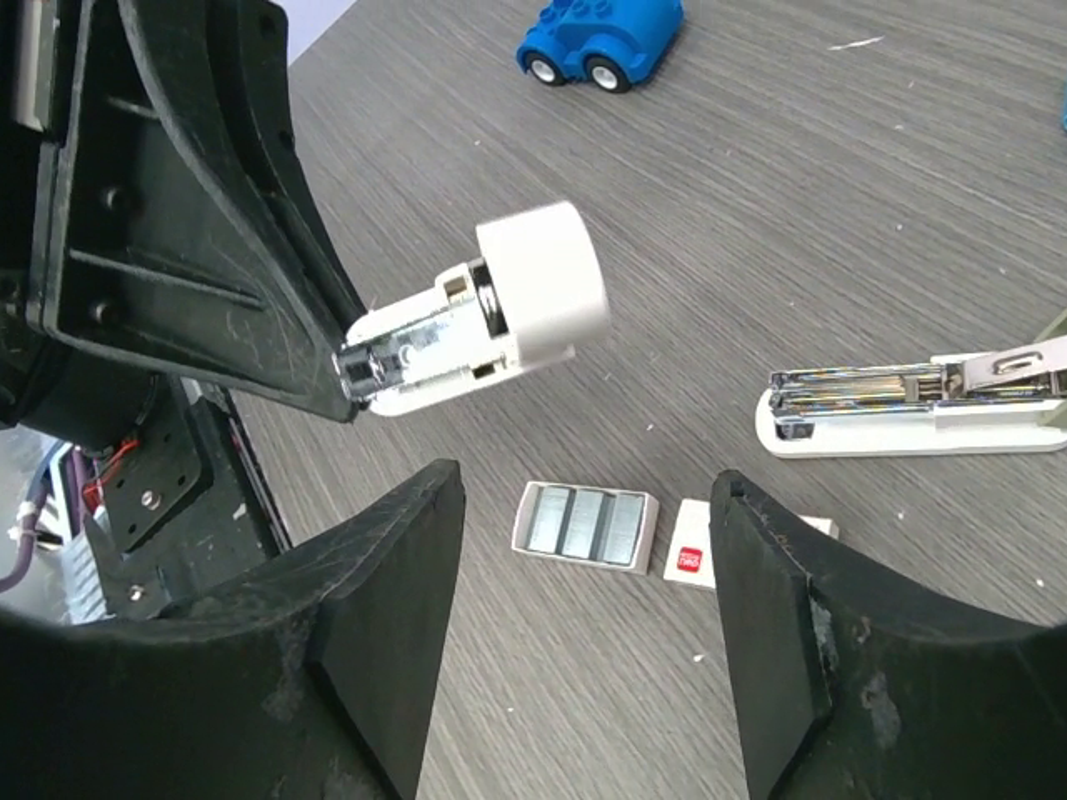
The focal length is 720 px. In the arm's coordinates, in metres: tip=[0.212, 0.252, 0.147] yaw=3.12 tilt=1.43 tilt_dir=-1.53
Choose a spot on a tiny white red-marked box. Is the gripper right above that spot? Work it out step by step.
Tiny white red-marked box: pixel (689, 557)
Where the gripper would land: (744, 625)
Error right in the image ≈ -0.013 m
Error up in the image ≈ 0.022 m
Image right, in the arm's axes = (cos(yaw), sin(yaw)) = (cos(3.12), sin(3.12)) = (-1.000, 0.022)
Image up, in the arm's axes = (-sin(yaw), cos(yaw)) = (-0.022, -1.000)
Move = error right * image right + error up * image up = -0.013 * (-1.000, 0.022) + 0.022 * (-0.022, -1.000) = (0.013, -0.022) m
Goal = tip + move = (0.212, 0.252) + (0.013, -0.022) = (0.225, 0.230) m
Length of the move = sqrt(0.013^2 + (-0.022)^2) = 0.026 m
Lined up (within 0.02 m)? 0.026 >= 0.02, so no
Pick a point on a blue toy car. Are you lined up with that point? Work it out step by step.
Blue toy car: pixel (596, 40)
Where the gripper would land: (744, 625)
Error right in the image ≈ -0.036 m
Error up in the image ≈ 0.297 m
Image right, in the arm's axes = (cos(yaw), sin(yaw)) = (cos(3.12), sin(3.12)) = (-1.000, 0.022)
Image up, in the arm's axes = (-sin(yaw), cos(yaw)) = (-0.022, -1.000)
Move = error right * image right + error up * image up = -0.036 * (-1.000, 0.022) + 0.297 * (-0.022, -1.000) = (0.029, -0.298) m
Goal = tip + move = (0.212, 0.252) + (0.029, -0.298) = (0.241, -0.046) m
Length of the move = sqrt(0.029^2 + (-0.298)^2) = 0.299 m
Lined up (within 0.02 m)? 0.299 >= 0.02, so no
